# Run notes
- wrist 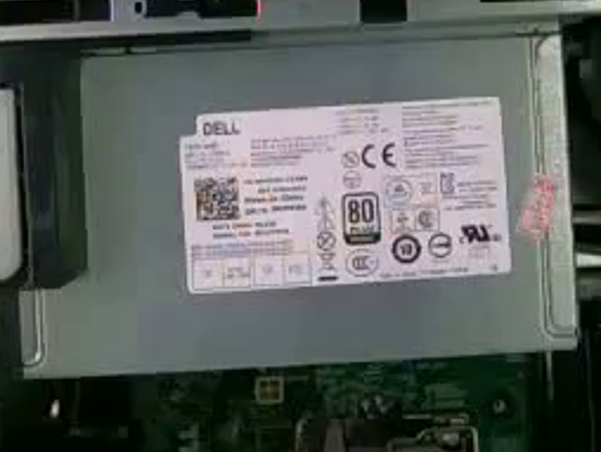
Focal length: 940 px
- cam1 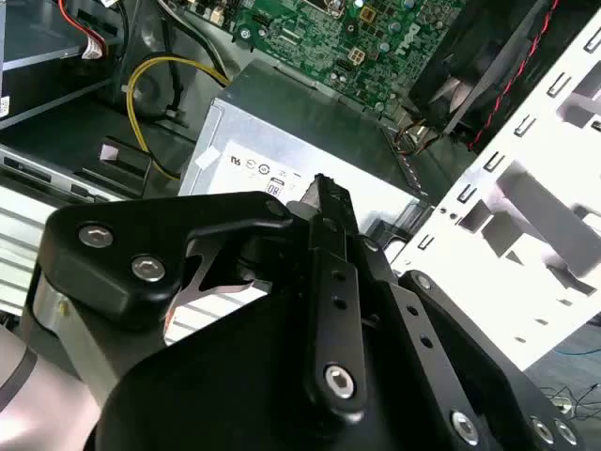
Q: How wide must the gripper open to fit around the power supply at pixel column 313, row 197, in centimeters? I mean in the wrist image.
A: 8
